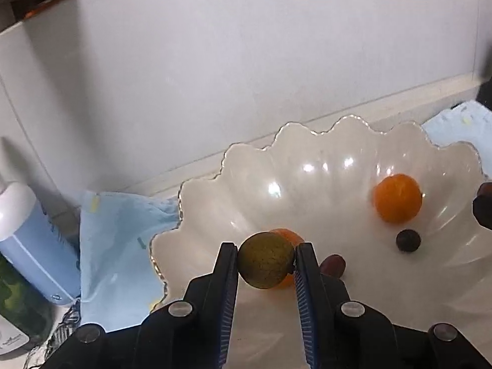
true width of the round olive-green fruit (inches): 0.8
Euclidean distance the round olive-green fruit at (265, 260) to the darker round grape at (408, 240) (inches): 6.8
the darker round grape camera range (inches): 9.1
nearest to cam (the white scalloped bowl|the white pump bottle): white pump bottle
